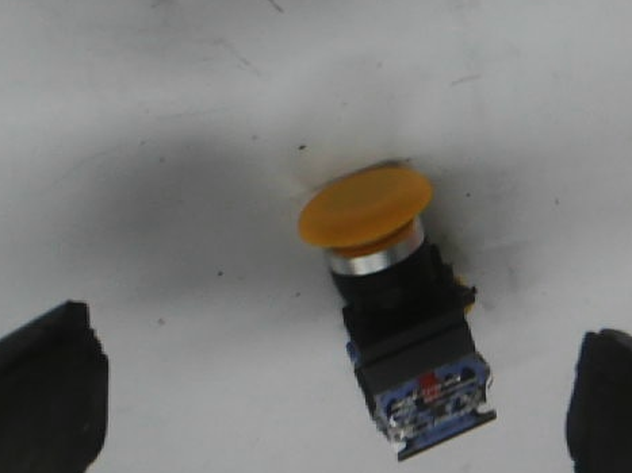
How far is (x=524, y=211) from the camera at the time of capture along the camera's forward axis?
0.695 ft

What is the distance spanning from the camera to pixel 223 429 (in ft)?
0.718

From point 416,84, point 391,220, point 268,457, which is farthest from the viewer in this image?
point 268,457

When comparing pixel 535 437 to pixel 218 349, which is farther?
pixel 535 437

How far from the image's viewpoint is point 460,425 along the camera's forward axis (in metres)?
0.199

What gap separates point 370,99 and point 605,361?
0.399 ft

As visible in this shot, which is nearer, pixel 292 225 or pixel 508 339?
pixel 292 225

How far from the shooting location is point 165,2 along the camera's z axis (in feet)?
0.597

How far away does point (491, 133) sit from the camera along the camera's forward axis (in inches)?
8.01

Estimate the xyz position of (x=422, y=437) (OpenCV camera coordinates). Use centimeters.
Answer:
(3.2, 5.9, 19.8)

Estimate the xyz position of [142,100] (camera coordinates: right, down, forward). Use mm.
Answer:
(-48, -38, 188)

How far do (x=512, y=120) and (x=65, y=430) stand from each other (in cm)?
15.8

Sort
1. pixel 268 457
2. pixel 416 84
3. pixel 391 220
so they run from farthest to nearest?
1. pixel 268 457
2. pixel 416 84
3. pixel 391 220

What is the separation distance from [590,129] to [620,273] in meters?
0.052

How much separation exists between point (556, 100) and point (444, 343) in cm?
8.4

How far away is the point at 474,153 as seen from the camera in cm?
20.5

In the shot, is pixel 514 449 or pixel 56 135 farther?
pixel 514 449

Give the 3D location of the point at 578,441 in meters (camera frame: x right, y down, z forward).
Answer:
(0.040, 0.031, 0.100)

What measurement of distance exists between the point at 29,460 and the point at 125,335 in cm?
12.4

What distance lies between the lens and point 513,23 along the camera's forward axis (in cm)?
19.5

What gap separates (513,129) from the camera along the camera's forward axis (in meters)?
0.204

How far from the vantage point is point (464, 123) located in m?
0.202

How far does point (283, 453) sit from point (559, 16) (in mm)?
164
